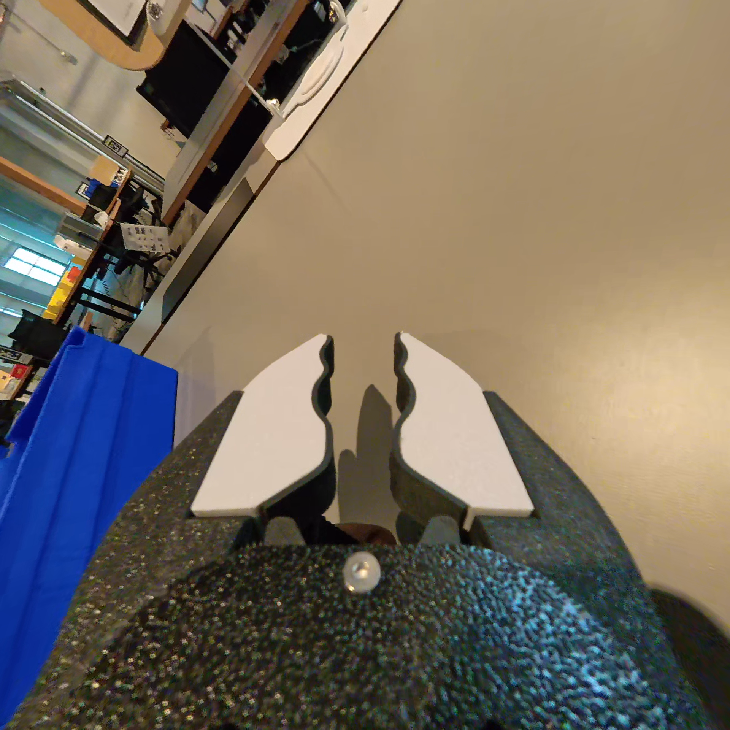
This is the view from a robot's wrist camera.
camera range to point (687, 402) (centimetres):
9.3
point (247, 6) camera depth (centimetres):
259.5
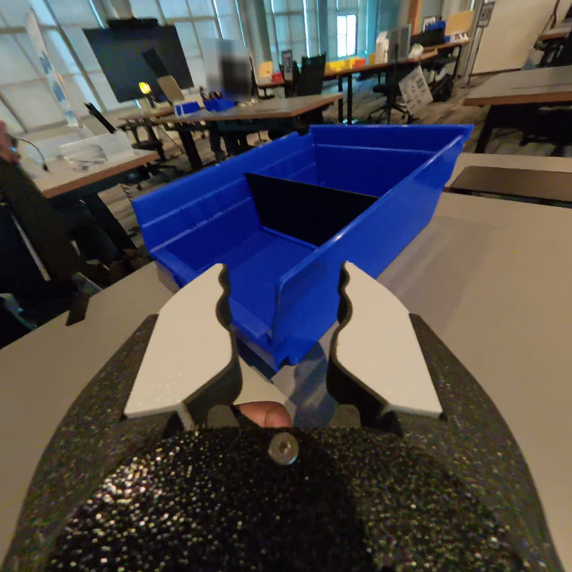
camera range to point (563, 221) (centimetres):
26.9
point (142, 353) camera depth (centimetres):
7.5
